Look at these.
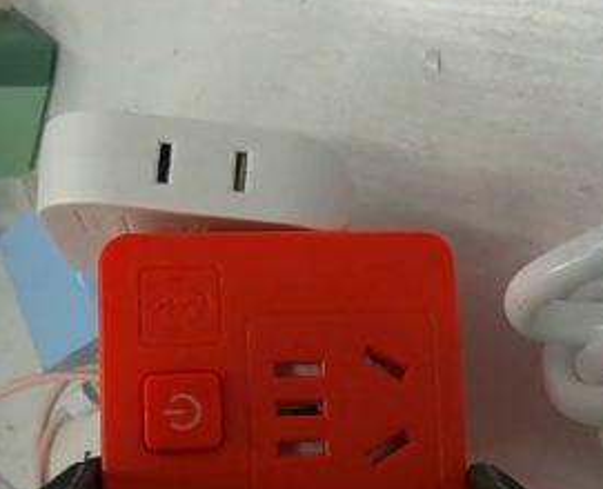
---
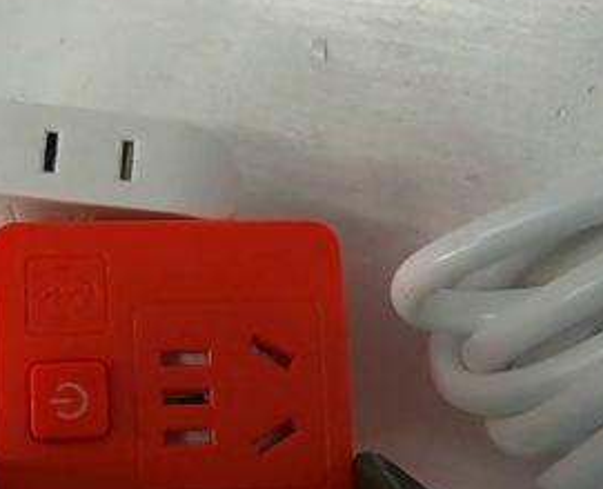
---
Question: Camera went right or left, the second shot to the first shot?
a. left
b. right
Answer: a.

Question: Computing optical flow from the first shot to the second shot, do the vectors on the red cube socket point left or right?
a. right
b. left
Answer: b.

